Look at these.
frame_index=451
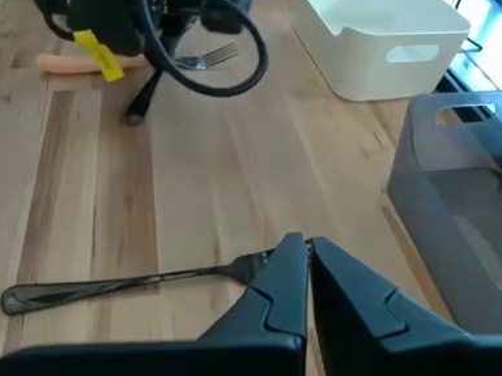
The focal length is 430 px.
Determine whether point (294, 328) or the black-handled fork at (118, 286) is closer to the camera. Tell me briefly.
Point (294, 328) is nearer.
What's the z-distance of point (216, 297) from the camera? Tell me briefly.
28.2 centimeters, roughly.
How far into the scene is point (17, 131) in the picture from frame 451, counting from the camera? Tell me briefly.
37.1 centimeters or so.
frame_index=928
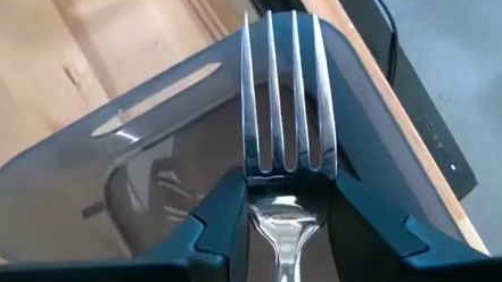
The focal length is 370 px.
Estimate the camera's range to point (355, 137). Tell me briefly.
The depth is 17.7 centimeters.
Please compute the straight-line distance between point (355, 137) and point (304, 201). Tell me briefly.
Roughly 8.9 centimeters in a straight line.
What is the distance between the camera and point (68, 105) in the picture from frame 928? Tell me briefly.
It's roughly 20.3 centimeters from the lens.
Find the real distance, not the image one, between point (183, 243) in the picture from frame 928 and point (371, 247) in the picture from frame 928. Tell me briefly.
I'd say 3.5 centimeters.
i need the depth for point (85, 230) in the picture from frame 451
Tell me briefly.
30.9 centimeters or so.
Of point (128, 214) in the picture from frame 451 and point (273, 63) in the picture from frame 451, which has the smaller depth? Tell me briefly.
Closer: point (128, 214) in the picture from frame 451
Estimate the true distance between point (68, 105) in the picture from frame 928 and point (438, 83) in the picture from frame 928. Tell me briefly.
109.2 centimeters or so.
